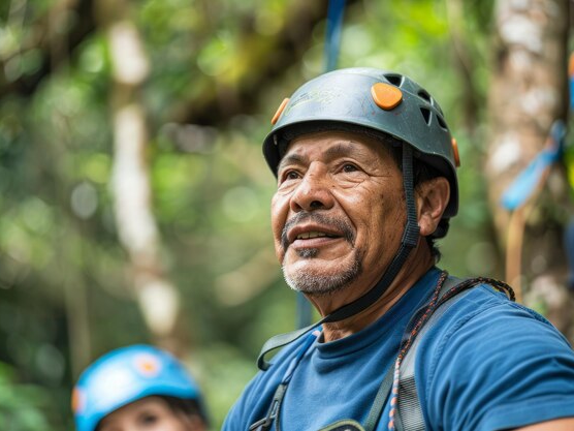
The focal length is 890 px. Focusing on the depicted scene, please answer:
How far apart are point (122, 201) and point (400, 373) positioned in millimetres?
3977

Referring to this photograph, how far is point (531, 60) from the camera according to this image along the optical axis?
438cm

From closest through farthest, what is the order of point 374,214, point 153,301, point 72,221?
1. point 374,214
2. point 153,301
3. point 72,221

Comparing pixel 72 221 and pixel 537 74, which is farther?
pixel 72 221

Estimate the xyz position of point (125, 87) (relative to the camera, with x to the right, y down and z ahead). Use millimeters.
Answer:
(-1121, -888, 6156)

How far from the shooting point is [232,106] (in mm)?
7465

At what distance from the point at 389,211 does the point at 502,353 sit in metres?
0.81

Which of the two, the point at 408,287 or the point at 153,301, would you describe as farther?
the point at 153,301

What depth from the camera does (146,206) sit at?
19.2 feet

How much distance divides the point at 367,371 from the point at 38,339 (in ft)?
22.7

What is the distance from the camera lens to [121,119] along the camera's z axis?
6.11m

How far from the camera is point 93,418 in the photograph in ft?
13.5

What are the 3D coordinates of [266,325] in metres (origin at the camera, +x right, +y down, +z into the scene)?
(-0.32, 1.72, 13.98)

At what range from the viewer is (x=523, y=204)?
4.05m

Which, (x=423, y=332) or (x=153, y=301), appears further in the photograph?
(x=153, y=301)

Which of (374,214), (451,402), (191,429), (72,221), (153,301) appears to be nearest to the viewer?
(451,402)

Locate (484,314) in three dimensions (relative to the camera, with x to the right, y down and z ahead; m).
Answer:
(0.48, 0.24, 2.17)

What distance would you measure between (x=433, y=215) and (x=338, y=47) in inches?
78.2

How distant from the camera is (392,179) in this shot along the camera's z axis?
107 inches

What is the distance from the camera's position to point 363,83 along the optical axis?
275cm

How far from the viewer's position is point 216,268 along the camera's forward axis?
13.1m

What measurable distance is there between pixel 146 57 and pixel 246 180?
7090mm

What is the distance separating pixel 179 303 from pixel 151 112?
2.20 m
